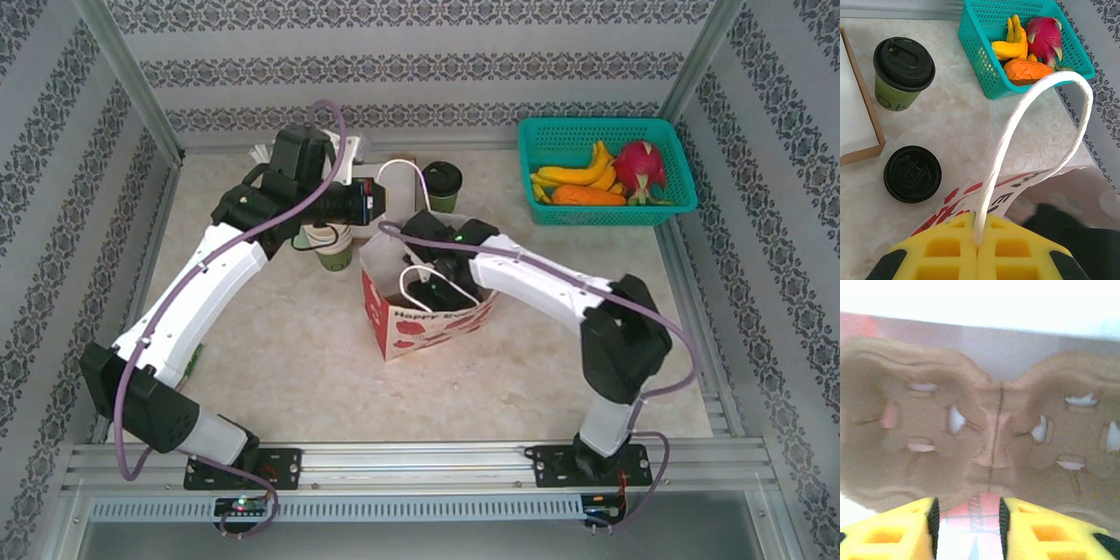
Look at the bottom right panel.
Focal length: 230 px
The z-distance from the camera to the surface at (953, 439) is 0.180 meters.
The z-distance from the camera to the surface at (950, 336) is 0.168 meters.
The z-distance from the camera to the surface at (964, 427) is 0.176 meters.
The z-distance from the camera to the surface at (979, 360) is 0.171 meters.
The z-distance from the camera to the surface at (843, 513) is 0.224 meters.
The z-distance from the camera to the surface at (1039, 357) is 0.166 meters.
